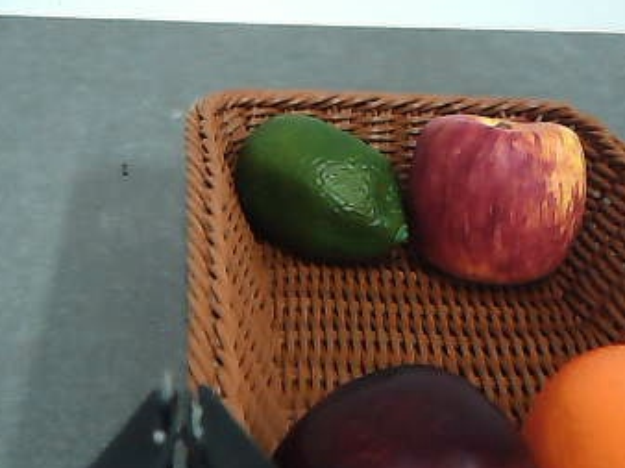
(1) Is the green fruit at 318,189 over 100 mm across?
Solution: No
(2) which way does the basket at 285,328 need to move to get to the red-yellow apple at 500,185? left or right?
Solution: Right
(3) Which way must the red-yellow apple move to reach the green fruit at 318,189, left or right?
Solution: Left
